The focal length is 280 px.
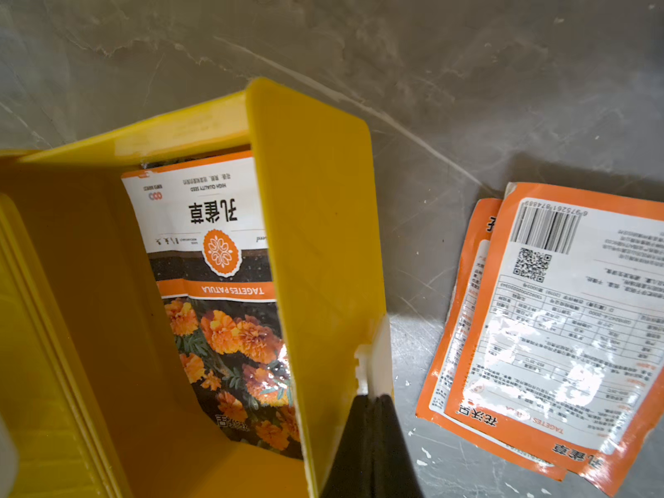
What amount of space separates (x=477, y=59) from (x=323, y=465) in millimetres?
195

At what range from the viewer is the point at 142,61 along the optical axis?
28.2cm

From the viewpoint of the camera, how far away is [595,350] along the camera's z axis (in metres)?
0.15

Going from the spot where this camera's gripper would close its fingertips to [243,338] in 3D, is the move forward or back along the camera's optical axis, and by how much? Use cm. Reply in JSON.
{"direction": "forward", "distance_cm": 8.2}

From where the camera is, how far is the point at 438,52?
0.520ft

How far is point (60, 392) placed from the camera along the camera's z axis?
0.422ft

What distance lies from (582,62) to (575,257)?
0.09m

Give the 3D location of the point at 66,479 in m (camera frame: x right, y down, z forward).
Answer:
(-0.114, 0.093, 0.135)

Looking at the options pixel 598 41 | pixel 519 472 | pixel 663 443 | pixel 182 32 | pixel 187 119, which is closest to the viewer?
pixel 187 119

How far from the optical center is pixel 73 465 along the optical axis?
0.431 feet

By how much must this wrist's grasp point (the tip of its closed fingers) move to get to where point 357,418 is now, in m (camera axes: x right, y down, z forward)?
(-0.004, -0.005, -0.013)

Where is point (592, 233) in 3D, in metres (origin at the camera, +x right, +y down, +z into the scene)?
(0.140, -0.008, 0.135)

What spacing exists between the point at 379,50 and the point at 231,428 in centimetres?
25.7

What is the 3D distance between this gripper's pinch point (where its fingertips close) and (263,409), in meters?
0.12

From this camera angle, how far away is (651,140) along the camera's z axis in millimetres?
121

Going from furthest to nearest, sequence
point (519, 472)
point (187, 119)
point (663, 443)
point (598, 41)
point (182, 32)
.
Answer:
point (182, 32), point (519, 472), point (663, 443), point (598, 41), point (187, 119)

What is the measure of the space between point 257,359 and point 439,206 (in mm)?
147

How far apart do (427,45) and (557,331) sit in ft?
0.59

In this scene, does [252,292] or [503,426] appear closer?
[252,292]

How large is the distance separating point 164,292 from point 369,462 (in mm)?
179

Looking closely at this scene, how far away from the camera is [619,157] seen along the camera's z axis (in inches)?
5.05

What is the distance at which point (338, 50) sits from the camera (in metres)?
0.19

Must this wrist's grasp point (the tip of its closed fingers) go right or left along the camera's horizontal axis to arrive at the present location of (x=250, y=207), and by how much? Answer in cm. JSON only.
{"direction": "left", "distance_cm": 5.2}

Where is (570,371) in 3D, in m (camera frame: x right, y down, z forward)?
(0.149, 0.071, 0.159)

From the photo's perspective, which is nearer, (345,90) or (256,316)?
(256,316)

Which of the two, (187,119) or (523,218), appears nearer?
(187,119)

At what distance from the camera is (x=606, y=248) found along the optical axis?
5.26 inches
